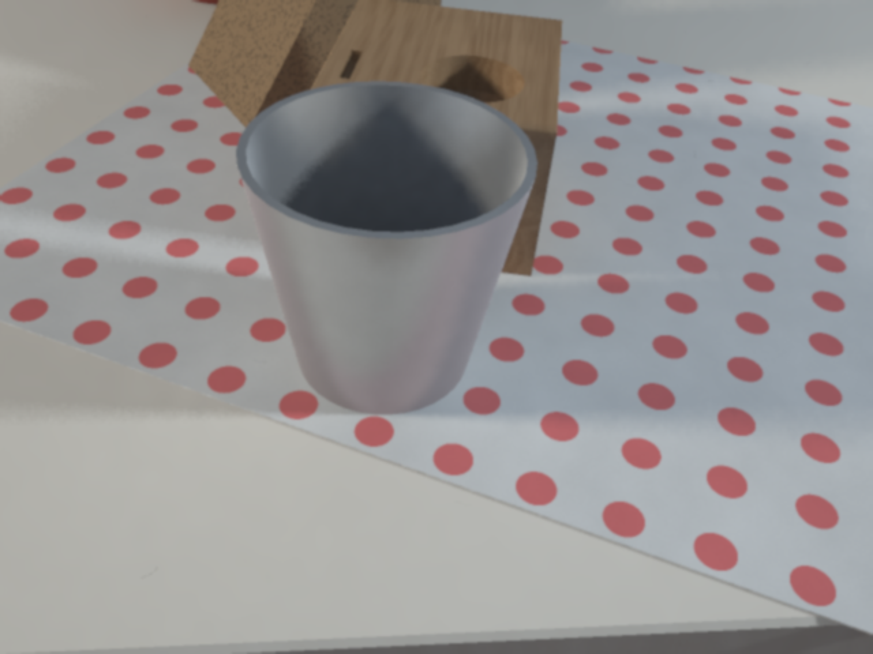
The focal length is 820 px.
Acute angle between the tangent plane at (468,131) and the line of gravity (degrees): 10 degrees
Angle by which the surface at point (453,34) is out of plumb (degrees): 90 degrees
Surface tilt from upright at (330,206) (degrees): 9 degrees
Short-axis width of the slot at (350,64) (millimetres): 5 mm
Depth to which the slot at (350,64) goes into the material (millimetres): 5 mm
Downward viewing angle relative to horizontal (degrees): 42 degrees
